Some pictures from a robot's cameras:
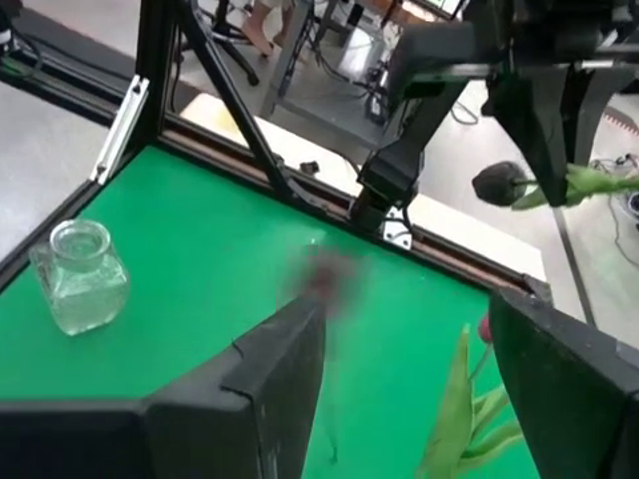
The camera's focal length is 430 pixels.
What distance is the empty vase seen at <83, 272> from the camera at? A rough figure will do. 41 cm
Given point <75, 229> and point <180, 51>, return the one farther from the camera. point <180, 51>
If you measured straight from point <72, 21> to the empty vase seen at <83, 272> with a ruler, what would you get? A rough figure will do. 231 cm
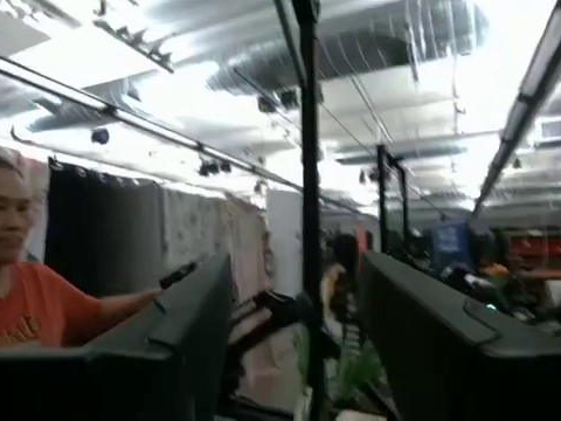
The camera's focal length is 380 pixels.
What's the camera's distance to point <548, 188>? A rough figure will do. 527 cm
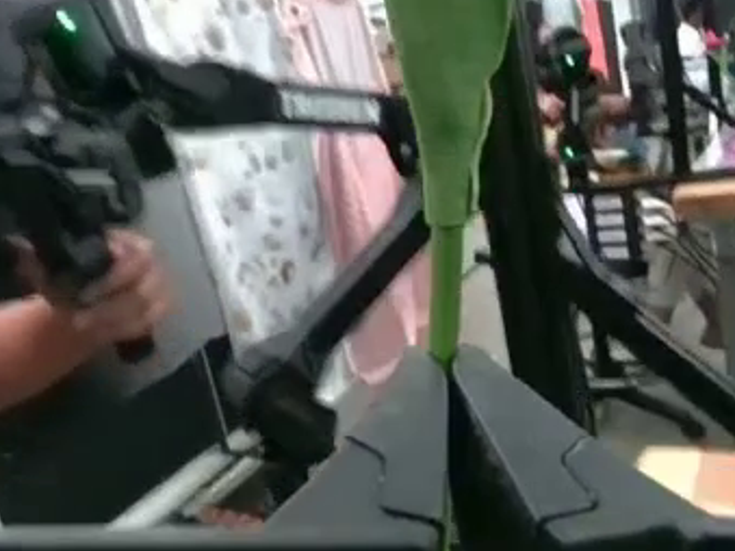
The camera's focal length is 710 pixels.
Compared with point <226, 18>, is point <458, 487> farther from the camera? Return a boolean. false
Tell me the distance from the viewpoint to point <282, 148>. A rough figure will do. 284 cm
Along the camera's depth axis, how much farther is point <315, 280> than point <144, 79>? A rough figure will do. 243 cm
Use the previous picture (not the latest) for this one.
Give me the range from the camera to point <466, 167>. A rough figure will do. 527 cm
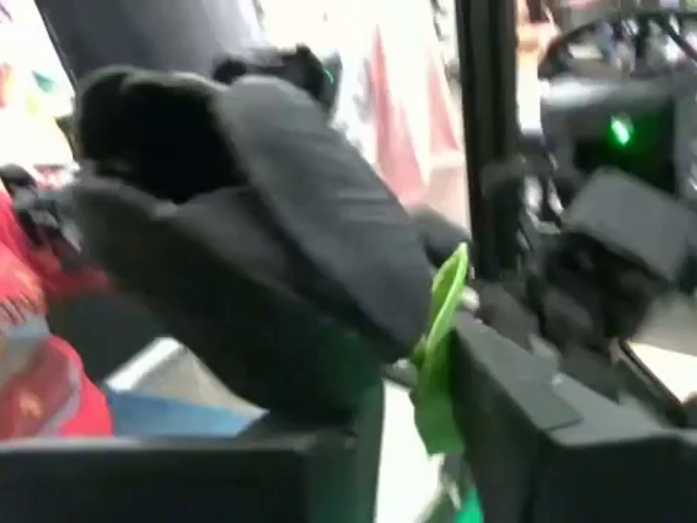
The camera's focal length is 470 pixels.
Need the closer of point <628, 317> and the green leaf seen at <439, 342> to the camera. the green leaf seen at <439, 342>
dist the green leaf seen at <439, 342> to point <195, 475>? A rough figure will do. 7 cm
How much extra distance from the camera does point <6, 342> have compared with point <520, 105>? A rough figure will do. 25 cm
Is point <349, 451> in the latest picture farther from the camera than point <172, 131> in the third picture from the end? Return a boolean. false
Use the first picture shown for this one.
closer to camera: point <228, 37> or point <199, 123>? point <199, 123>
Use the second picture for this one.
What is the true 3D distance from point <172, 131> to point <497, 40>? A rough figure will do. 277 cm
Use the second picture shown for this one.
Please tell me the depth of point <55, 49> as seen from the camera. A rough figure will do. 260 cm
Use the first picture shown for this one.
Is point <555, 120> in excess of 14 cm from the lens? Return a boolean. true
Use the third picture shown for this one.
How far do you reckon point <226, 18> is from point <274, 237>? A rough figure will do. 86 cm
